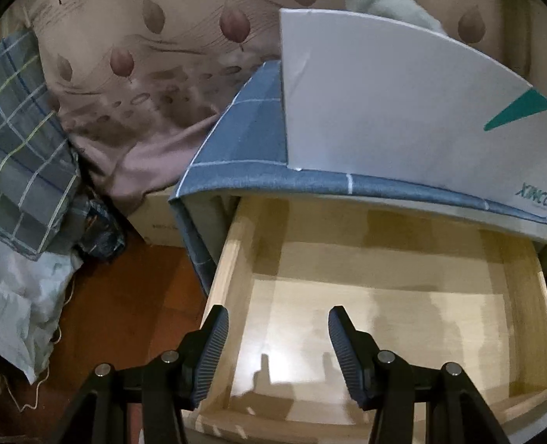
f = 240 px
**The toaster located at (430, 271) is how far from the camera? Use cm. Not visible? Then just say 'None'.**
None

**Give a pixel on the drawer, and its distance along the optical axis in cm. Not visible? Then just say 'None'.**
(359, 309), 24.0 centimeters

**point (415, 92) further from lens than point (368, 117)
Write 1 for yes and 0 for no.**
0

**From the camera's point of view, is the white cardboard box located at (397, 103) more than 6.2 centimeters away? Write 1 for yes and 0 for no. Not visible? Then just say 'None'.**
1

